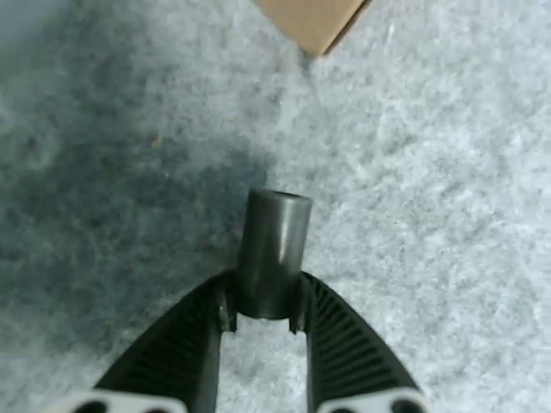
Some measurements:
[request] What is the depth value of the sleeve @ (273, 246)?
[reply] 111 mm
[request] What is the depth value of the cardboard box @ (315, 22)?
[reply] 131 mm
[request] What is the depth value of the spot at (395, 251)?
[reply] 151 mm
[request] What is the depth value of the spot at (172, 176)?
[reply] 130 mm
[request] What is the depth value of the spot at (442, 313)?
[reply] 154 mm
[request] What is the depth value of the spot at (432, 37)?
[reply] 169 mm
